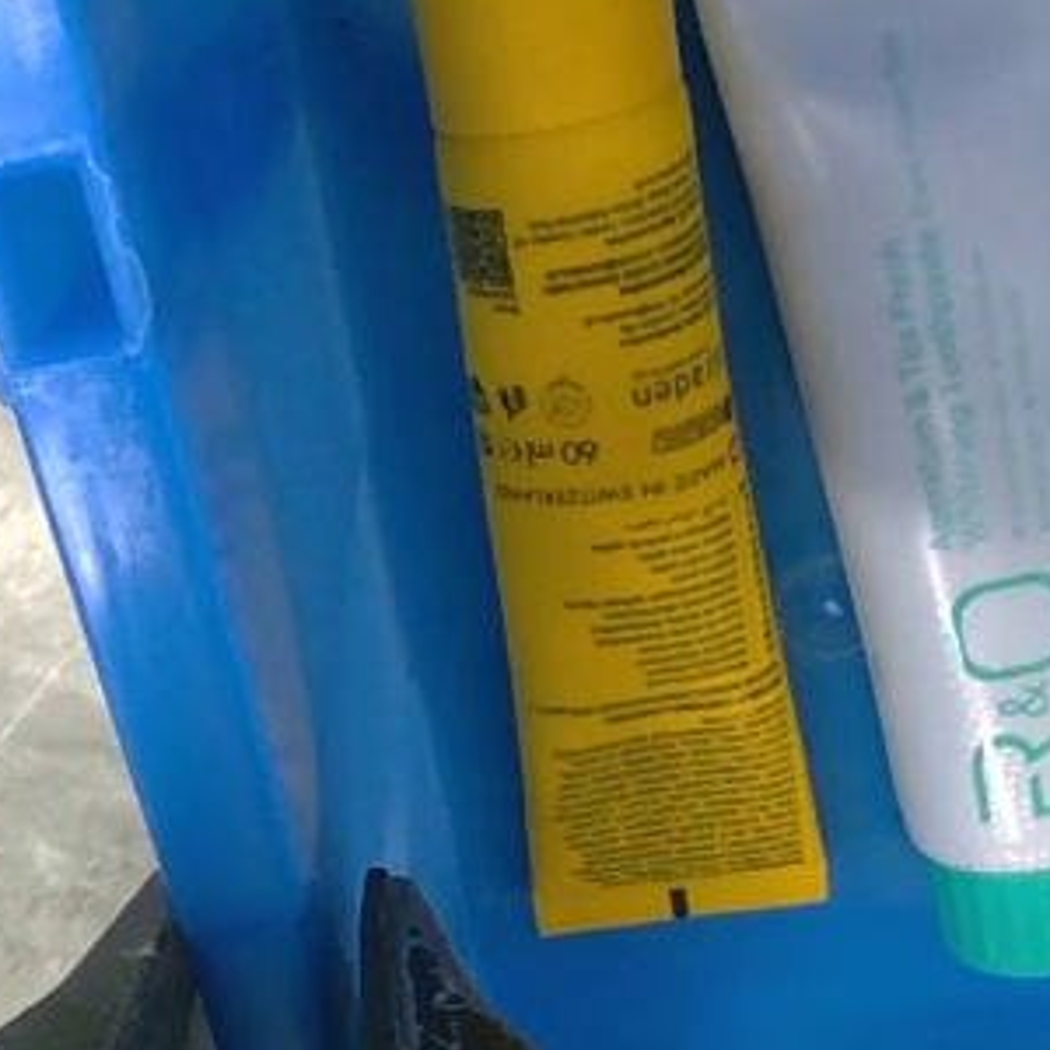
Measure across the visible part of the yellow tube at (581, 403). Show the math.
Actual span ≈ 3.1 cm
Edge pixels: (479, 417), (725, 384)
Span in the image = √((725 − 479)² + (417 − 384)²) = 248 px
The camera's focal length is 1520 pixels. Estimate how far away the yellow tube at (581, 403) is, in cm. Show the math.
Distance from the camera = focal length × actual span ÷ span in the image = 1520 × 3.1 ÷ 248 = 19.0 cm
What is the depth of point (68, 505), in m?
0.106
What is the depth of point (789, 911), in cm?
25.1
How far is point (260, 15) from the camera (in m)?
0.172
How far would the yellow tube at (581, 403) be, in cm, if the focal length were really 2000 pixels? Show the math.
Distance from the camera = focal length × actual span ÷ span in the image = 2000 × 3.1 ÷ 248 = 25.0 cm
